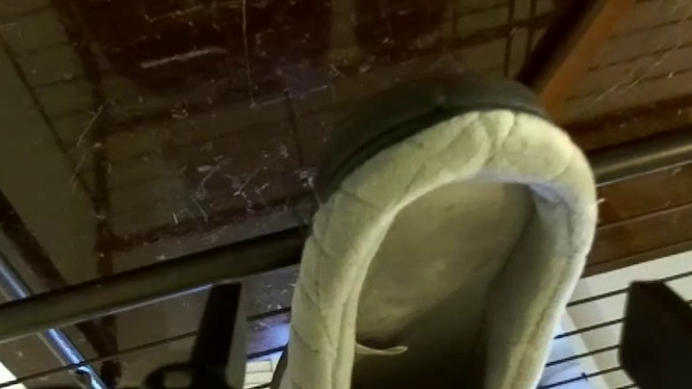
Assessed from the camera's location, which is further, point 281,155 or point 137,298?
point 281,155

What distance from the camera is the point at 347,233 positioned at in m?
0.196

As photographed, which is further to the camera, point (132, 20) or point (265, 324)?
point (265, 324)

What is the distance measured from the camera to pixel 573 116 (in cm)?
46.0

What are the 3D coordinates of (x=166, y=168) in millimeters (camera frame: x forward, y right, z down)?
(416, -107, -15)

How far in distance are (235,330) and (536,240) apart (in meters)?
0.120

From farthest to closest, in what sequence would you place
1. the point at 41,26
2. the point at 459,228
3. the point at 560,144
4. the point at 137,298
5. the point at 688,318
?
the point at 41,26 → the point at 137,298 → the point at 459,228 → the point at 560,144 → the point at 688,318

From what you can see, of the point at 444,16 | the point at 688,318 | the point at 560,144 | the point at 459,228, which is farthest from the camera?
the point at 444,16

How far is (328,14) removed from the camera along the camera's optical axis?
363mm

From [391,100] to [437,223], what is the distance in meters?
0.042

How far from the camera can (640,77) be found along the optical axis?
0.448 m

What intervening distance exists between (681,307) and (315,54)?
268 millimetres

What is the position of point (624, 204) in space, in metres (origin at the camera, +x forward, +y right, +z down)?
(0.539, 0.206, 0.008)

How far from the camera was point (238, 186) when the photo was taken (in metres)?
0.439

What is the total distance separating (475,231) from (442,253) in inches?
0.52

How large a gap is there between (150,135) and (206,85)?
0.046 metres

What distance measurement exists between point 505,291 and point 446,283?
0.020m

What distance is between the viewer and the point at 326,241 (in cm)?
20.2

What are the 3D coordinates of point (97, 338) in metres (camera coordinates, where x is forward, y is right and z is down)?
(0.524, -0.189, 0.110)

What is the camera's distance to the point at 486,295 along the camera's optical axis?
0.254 meters

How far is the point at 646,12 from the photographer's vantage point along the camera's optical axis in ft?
1.350

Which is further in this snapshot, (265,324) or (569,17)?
(265,324)

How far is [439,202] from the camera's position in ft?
0.682
